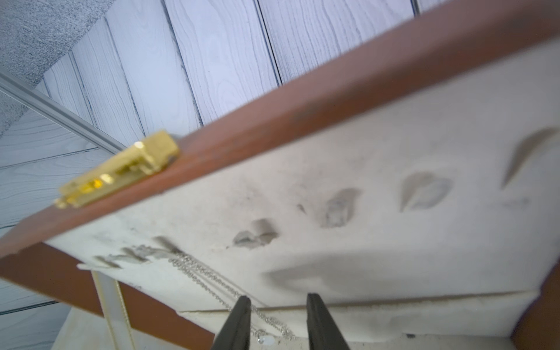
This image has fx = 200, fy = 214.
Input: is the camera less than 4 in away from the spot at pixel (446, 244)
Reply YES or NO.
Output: YES
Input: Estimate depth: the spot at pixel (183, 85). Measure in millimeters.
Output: 384 mm or so.
